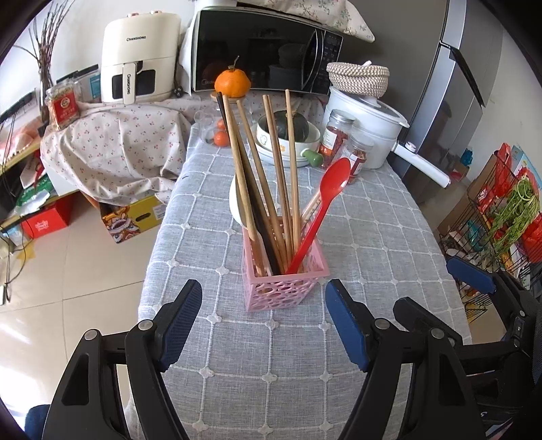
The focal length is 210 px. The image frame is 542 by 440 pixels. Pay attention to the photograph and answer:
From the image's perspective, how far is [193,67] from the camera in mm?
400

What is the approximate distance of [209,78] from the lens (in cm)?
43.6

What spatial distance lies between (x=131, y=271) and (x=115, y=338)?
0.634 m

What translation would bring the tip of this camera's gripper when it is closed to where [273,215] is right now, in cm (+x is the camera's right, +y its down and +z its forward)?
(1.0, -4.9, 8.9)

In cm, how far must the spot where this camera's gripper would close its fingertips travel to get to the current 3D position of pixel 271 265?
10.6

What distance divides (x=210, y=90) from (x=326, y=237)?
48.5 centimetres

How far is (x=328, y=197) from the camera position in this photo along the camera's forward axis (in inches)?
7.86

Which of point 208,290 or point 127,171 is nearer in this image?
point 208,290

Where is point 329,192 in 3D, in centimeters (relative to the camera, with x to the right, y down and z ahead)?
(6.4, -3.6, 19.8)

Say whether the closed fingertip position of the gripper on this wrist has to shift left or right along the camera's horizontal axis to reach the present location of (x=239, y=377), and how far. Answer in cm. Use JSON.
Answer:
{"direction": "left", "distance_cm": 2.9}

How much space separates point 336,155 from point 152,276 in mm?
457

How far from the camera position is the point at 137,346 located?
0.057 meters

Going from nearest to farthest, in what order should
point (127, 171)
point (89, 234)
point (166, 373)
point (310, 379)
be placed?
point (166, 373)
point (310, 379)
point (127, 171)
point (89, 234)

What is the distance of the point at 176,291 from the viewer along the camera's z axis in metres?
0.252

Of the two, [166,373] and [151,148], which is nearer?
[166,373]

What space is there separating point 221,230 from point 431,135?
2.442 feet

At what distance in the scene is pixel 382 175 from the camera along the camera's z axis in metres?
0.538

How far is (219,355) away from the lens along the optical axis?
0.209m

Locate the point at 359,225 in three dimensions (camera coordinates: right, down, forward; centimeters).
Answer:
(19.2, -0.7, 39.1)

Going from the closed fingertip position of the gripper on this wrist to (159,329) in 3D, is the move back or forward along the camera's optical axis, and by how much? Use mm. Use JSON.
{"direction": "back", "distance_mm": 61}

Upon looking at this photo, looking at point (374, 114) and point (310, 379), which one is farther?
point (374, 114)

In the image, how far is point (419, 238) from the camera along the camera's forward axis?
39.6 centimetres

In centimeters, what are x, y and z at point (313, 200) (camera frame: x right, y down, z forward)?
(5.2, -3.1, 21.8)

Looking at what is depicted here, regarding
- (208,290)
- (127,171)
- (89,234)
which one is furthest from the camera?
(89,234)

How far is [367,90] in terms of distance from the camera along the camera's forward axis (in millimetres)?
393

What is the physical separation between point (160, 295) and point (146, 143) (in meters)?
0.459

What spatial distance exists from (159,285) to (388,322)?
27.2 cm
